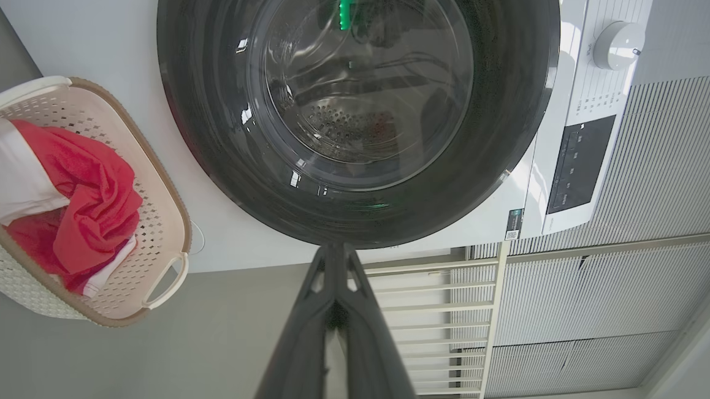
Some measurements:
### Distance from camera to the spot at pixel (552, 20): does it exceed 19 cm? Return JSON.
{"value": true}

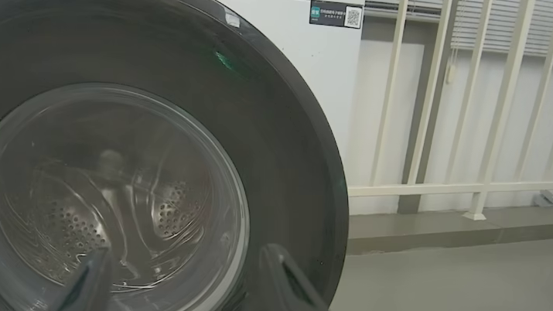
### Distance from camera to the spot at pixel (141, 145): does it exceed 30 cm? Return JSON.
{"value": true}

